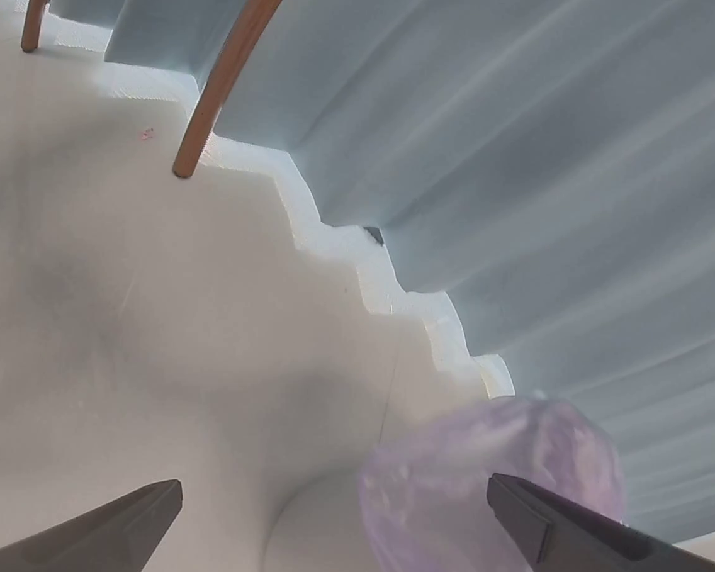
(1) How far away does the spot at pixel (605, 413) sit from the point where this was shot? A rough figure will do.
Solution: ~63 centimetres
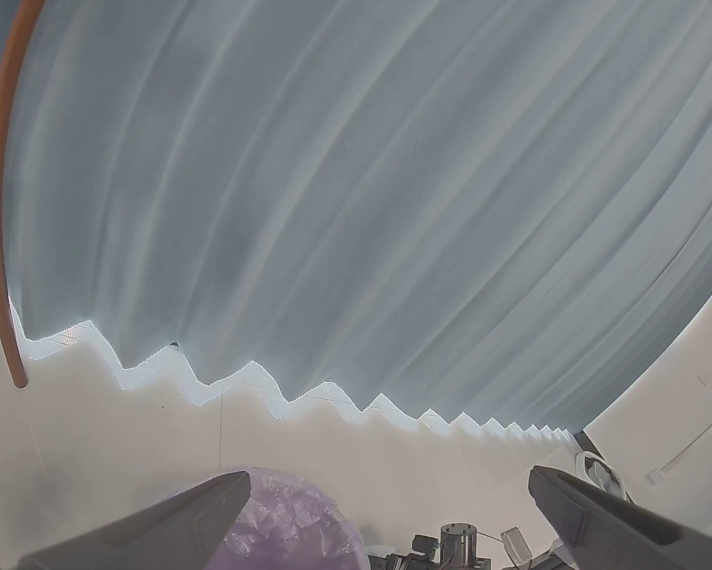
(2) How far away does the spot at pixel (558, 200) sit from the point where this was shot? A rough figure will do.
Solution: ~52 centimetres
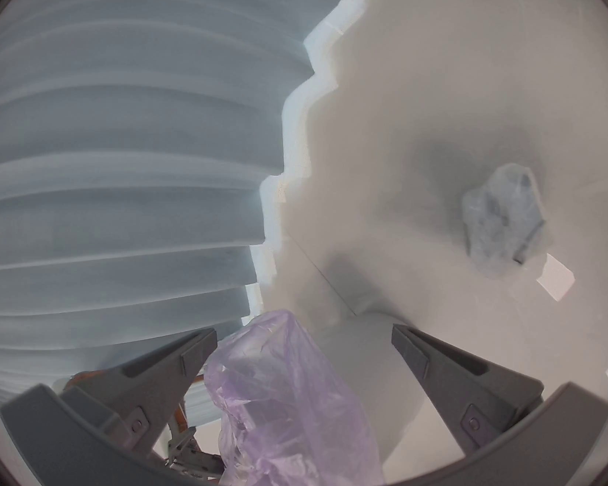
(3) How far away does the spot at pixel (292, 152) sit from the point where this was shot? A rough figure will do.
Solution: ~41 centimetres
